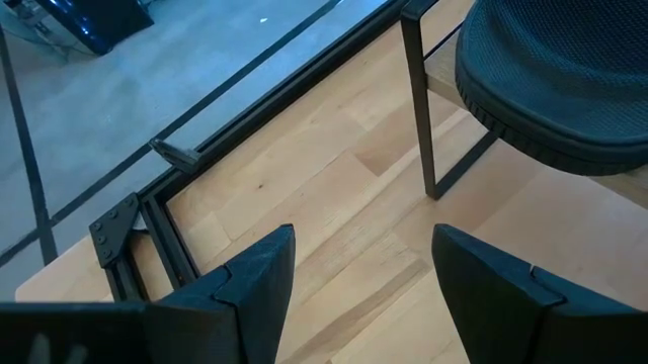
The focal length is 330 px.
Of the pair the point at (115, 168) and the point at (628, 196), the one farther out is the point at (115, 168).
Relative to the camera, the point at (194, 137) sits at a depth of 5.3 ft.
Between the point at (405, 177) and the point at (605, 303), the more distant from the lens is the point at (405, 177).
The vector from the point at (242, 85) to the point at (194, 137) has a length of 1.2 ft.
